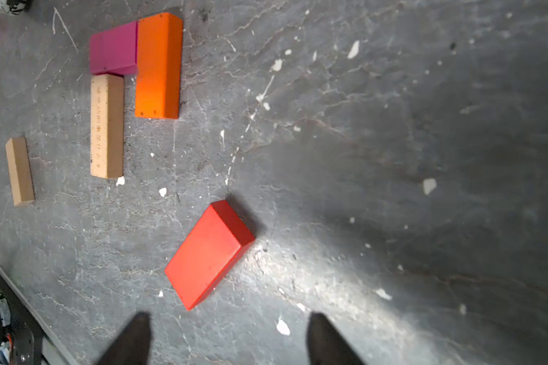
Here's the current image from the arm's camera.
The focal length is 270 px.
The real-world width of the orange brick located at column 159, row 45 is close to 3.0 centimeters.
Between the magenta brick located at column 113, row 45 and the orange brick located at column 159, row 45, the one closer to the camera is the orange brick.
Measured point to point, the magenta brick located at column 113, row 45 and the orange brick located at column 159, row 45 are 5.1 centimeters apart.
